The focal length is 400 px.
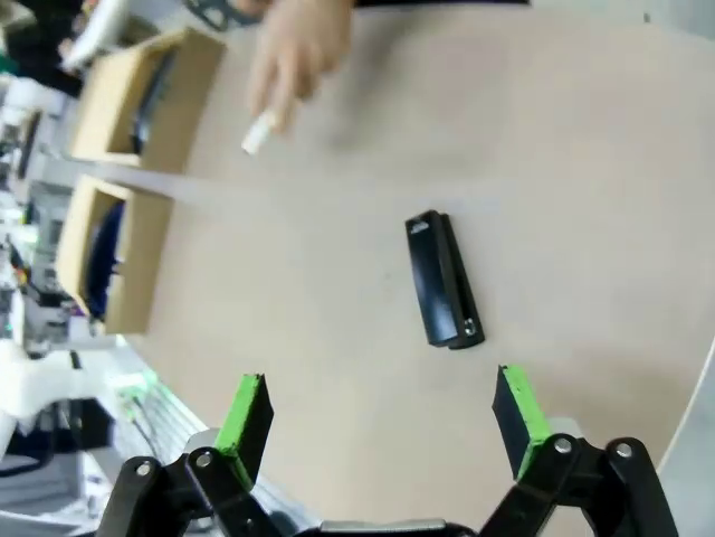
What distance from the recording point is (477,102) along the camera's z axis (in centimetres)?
35.2

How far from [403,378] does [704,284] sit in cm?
28.1

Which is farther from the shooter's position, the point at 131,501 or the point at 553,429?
the point at 553,429

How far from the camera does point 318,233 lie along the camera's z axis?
0.446 m

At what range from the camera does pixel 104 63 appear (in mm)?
717

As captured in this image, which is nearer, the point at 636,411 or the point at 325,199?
the point at 636,411

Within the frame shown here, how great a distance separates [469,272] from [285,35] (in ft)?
0.888

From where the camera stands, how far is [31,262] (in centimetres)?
175.9

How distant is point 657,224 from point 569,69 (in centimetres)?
15.9

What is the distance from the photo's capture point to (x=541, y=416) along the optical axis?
0.111 meters

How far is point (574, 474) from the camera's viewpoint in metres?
0.090

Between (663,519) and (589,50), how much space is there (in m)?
0.375

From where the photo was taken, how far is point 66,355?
2.516 ft

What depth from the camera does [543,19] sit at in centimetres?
31.5

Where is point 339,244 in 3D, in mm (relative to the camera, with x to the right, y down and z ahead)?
(-19, -34, 429)

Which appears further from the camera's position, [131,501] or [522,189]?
[522,189]

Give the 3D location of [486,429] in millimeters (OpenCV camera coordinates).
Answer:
(113, 133, 328)

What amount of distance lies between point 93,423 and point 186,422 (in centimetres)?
164.3

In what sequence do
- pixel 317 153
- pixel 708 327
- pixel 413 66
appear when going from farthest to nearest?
pixel 317 153 > pixel 413 66 > pixel 708 327

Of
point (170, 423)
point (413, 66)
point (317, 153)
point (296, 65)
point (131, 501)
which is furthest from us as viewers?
point (170, 423)

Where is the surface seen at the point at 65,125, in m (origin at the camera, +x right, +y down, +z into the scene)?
(-3.729, -1.928, 4.003)

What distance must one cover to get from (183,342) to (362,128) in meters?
0.408

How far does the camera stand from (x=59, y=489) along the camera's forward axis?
2263 mm
